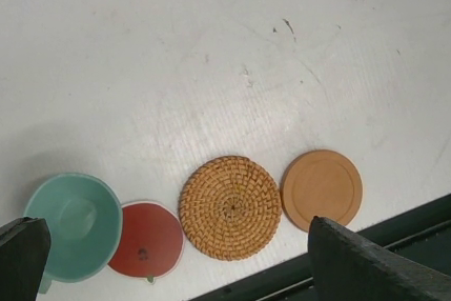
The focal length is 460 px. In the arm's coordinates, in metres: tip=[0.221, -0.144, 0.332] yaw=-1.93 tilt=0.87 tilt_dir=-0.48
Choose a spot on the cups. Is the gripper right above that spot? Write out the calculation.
Cups: pixel (75, 223)
Where the gripper would land: (133, 186)
Gap right in the picture: about -0.057 m
Gap up in the picture: about -0.038 m
Picture right, in the arm's axes = (cos(yaw), sin(yaw)) = (cos(-1.93), sin(-1.93)) = (-0.352, -0.936)
Picture up, in the arm's axes = (-sin(yaw), cos(yaw)) = (0.936, -0.352)
Move = gap right * picture right + gap up * picture up = -0.057 * (-0.352, -0.936) + (-0.038) * (0.936, -0.352) = (-0.016, 0.067) m
Goal = tip + move = (0.221, -0.144) + (-0.016, 0.067) = (0.205, -0.077) m
Length of the move = sqrt((-0.016)^2 + 0.067^2) = 0.069 m
Lined up (within 0.02 m)? 0.069 >= 0.02, so no
